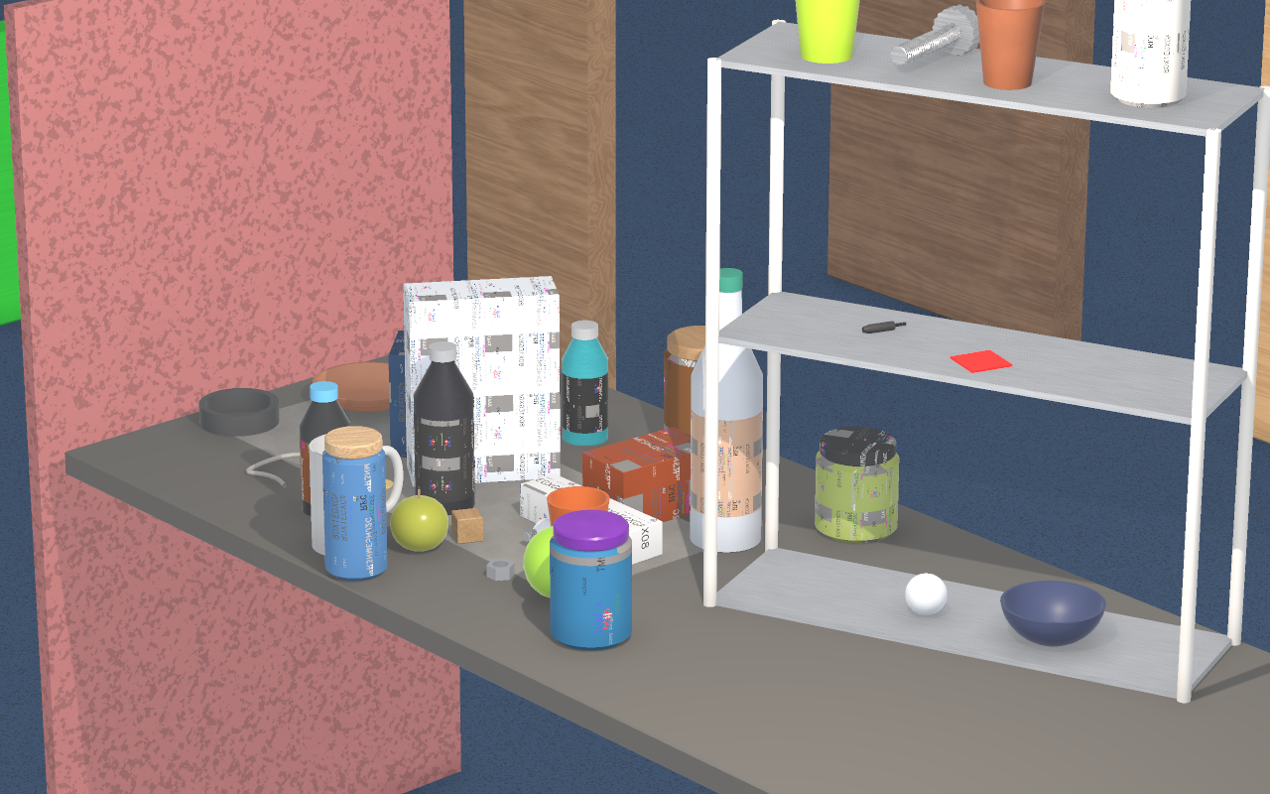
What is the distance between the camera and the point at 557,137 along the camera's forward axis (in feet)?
19.631

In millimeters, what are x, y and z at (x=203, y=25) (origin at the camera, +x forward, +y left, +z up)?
(4733, 487, 420)

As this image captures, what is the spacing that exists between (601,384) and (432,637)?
54.3cm

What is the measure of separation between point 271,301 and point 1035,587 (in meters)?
1.101

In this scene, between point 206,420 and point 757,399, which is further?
point 206,420

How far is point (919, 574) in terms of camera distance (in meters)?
4.394

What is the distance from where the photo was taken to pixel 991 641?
13.839ft

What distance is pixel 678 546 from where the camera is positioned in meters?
4.459

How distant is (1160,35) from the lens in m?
3.930

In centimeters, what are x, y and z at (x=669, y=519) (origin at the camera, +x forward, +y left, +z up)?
(452.4, -3.7, -13.2)

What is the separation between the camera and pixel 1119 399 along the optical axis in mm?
4049

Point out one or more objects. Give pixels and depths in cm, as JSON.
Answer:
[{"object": "nut", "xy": [500, 570], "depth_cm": 437.2}]

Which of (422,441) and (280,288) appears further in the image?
(280,288)

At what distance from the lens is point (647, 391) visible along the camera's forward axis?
6.594 metres

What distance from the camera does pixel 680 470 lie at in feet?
14.807

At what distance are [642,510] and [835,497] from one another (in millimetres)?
211

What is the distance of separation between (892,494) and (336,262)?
0.845 m

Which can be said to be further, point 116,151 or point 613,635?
point 116,151
